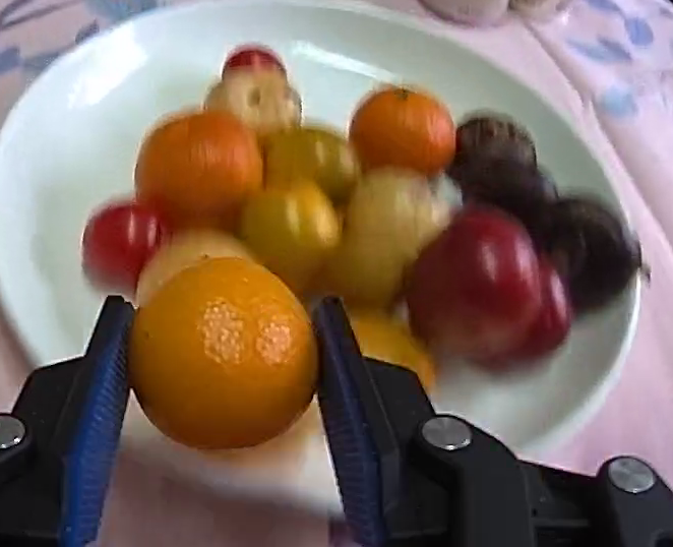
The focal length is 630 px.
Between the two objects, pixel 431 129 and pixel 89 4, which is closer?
pixel 431 129

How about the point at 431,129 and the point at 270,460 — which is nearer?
the point at 270,460

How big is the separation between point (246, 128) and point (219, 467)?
0.408ft

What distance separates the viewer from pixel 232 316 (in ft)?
0.339

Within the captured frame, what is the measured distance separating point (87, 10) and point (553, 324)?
29.9cm

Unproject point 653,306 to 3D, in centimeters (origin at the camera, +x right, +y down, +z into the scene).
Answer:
(14.8, 2.1, 26.6)

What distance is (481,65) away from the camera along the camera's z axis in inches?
11.96

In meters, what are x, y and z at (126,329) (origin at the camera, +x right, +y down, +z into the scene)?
(-0.037, 0.011, 0.108)

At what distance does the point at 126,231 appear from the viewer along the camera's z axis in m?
0.197

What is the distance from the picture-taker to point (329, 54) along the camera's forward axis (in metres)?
0.311

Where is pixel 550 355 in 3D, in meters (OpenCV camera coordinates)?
(0.076, 0.031, 0.211)

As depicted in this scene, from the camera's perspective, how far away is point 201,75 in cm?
28.5

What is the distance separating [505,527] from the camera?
0.069m

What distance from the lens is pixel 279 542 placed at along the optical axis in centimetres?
17.9

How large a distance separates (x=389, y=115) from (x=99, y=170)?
121mm

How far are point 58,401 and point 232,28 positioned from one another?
25.1 centimetres

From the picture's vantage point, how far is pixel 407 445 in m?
0.085

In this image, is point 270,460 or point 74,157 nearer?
point 270,460

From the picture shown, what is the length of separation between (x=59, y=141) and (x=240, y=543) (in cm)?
16.6

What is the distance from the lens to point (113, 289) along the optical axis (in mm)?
206

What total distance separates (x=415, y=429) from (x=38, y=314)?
12.9 cm

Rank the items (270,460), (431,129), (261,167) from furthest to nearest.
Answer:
(431,129)
(261,167)
(270,460)

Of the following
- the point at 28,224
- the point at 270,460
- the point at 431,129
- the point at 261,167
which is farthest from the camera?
the point at 431,129
